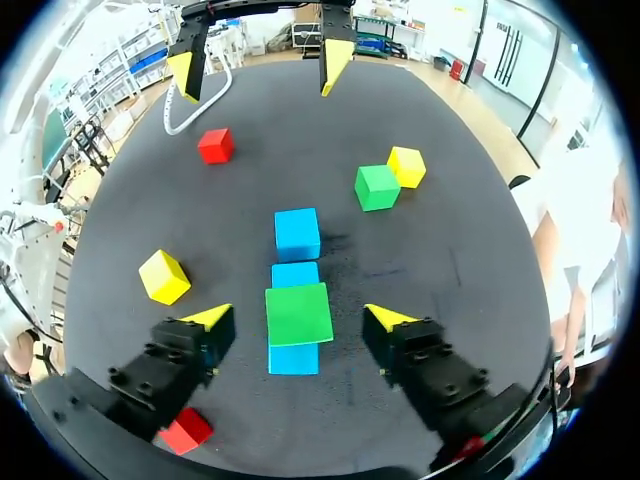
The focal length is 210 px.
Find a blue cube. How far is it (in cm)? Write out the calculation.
Location: (296, 225)
Edge pixels: (276, 238), (319, 233)
Apparent span = √((319 − 276)² + (238 − 233)²) = 43 px
Real span ≈ 3.0 cm
Distance = focal length × real span ÷ apparent span = 210 × 3.0 ÷ 43 = 14.7 cm
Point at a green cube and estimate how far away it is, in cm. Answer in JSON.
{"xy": [376, 184], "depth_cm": 16.8}
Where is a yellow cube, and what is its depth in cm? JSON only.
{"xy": [163, 277], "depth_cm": 13.2}
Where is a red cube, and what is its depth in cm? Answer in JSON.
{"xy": [216, 147], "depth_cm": 20.6}
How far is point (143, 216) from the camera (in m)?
0.195
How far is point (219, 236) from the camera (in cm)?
18.1
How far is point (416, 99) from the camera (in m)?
0.305
